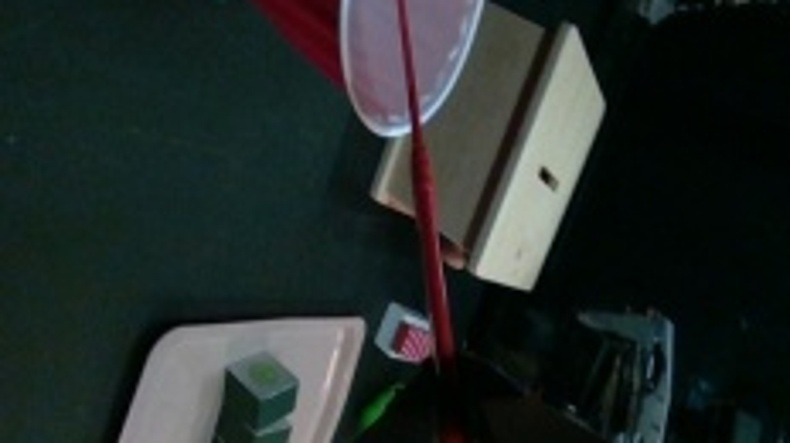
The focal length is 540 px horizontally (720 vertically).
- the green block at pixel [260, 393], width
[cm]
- ~4.6 centimeters
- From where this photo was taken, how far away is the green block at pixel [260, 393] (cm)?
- ~36.1 centimeters
